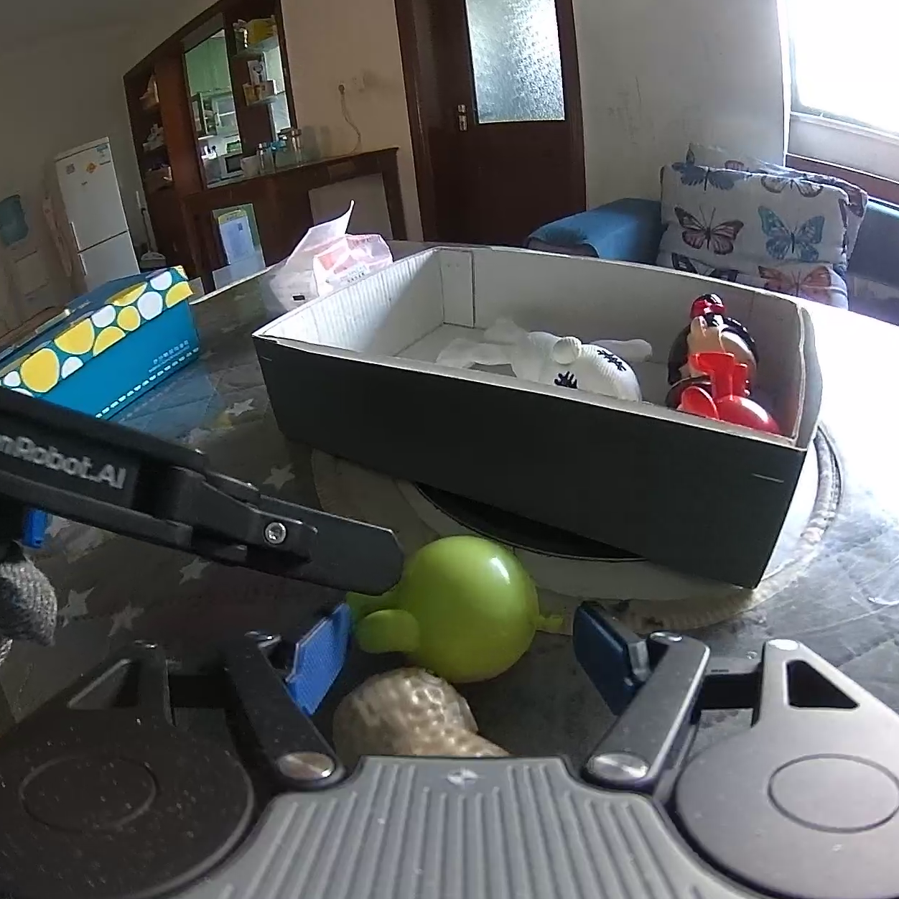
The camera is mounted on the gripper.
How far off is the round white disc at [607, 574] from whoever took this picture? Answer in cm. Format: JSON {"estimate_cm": 21.7}
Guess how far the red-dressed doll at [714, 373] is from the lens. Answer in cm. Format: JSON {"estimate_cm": 20.5}
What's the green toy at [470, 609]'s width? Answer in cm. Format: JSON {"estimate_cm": 4.5}
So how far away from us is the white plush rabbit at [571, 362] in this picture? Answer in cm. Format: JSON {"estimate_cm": 26.2}
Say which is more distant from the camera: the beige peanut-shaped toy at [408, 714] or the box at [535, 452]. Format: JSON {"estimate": "box"}
